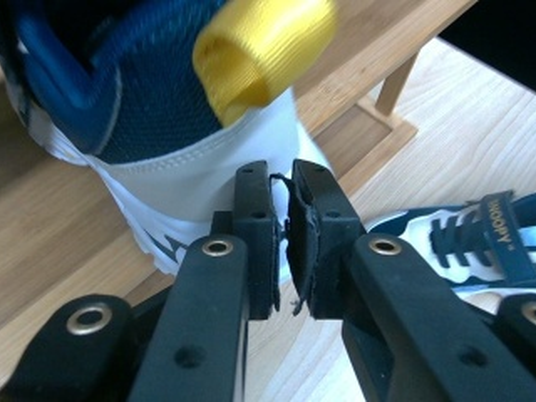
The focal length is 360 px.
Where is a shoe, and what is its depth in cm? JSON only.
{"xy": [503, 243], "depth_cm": 26.3}
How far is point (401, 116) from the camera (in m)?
0.43
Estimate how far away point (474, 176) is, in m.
0.40
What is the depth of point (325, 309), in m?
0.09
